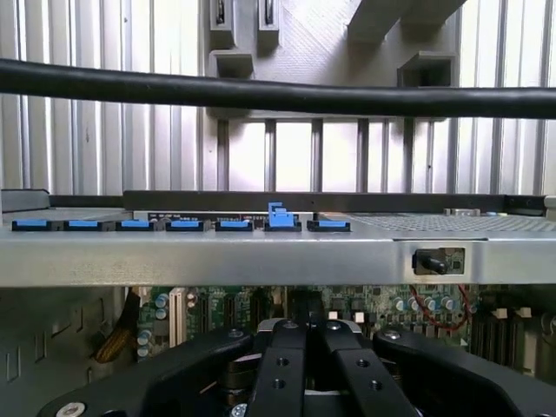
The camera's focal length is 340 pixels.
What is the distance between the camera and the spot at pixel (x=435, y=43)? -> 11.2 inches
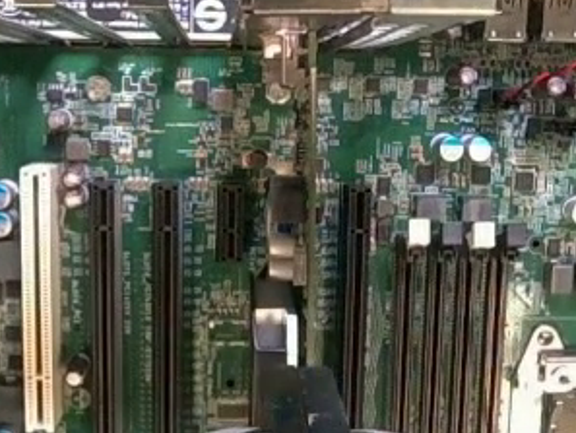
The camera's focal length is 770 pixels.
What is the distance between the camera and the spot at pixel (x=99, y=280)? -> 9.7 inches
